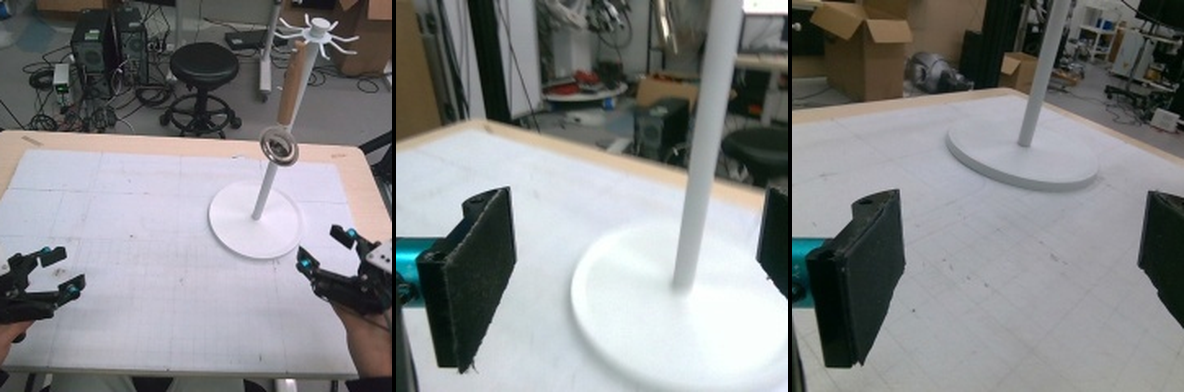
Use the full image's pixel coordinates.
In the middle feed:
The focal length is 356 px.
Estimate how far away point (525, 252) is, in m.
0.392
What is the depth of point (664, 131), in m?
1.779
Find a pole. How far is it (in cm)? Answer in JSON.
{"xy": [703, 147], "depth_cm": 25.7}
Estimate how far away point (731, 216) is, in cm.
45.1
